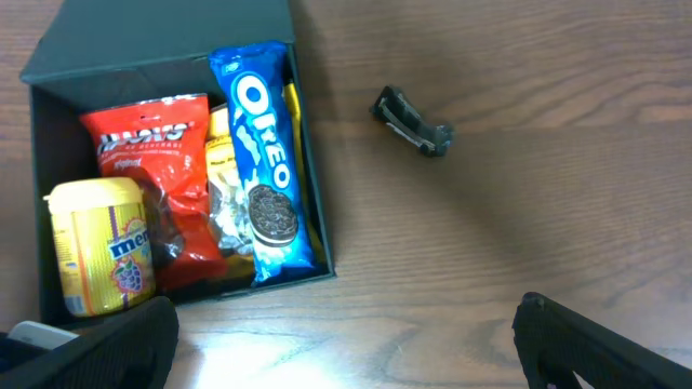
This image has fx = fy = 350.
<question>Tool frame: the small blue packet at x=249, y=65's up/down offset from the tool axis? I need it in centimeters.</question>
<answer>up 5.0</answer>
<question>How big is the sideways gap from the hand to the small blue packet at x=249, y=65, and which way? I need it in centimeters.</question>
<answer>left 6.9</answer>
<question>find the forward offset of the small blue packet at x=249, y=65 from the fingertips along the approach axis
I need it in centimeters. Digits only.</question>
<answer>19.6</answer>
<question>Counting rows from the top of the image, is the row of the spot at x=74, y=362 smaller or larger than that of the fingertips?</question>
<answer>larger</answer>
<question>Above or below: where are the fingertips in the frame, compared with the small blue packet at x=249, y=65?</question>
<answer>below</answer>
